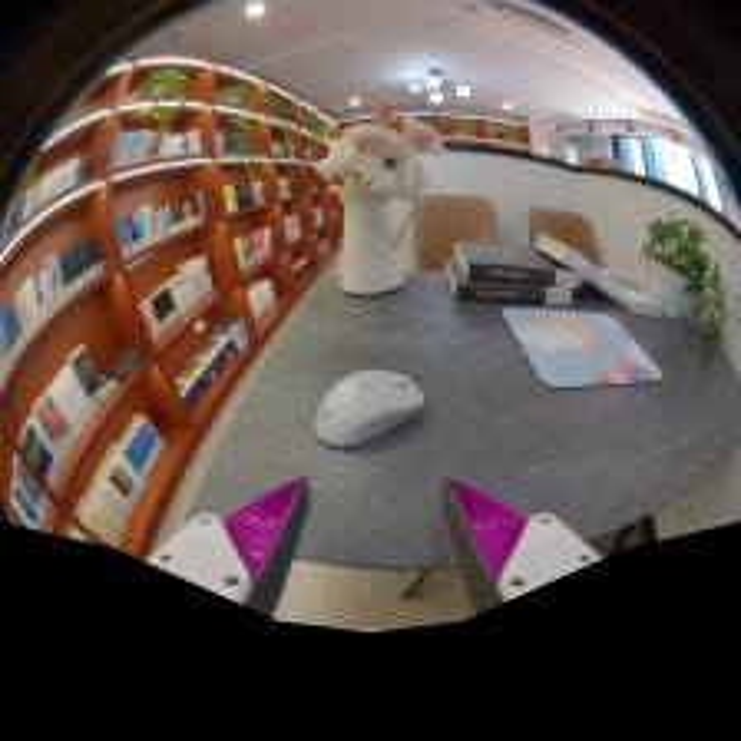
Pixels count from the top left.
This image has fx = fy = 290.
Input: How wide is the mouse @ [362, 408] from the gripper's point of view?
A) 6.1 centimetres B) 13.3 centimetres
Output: A
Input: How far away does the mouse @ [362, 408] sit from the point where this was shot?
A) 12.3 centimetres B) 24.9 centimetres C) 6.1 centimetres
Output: B
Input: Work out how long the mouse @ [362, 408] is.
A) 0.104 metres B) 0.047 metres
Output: A
